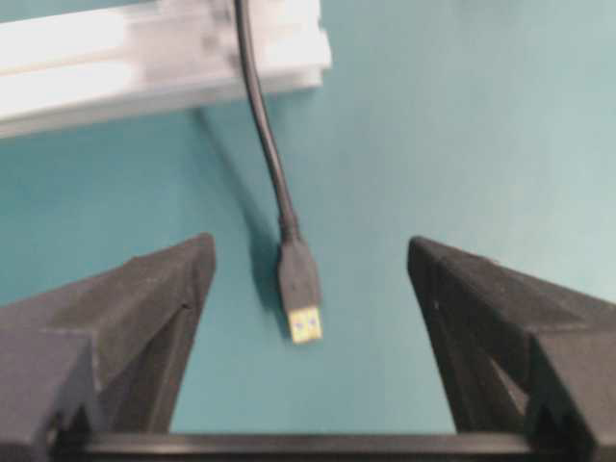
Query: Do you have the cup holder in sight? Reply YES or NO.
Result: NO
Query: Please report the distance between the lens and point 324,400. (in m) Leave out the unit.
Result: 0.252
